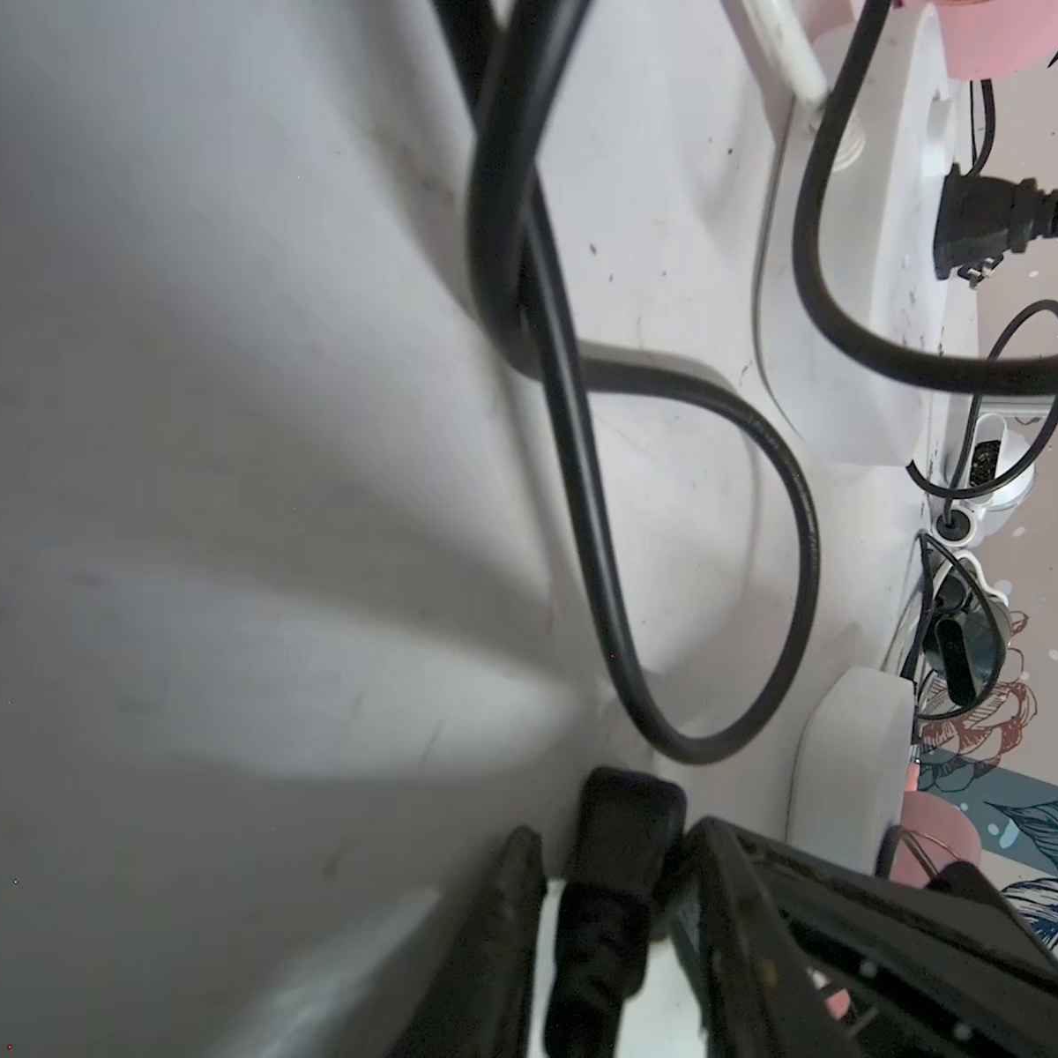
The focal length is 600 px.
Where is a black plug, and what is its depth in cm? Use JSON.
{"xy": [631, 806], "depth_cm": 10.2}
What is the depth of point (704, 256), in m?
0.119
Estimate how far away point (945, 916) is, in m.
0.114
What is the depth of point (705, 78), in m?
0.111
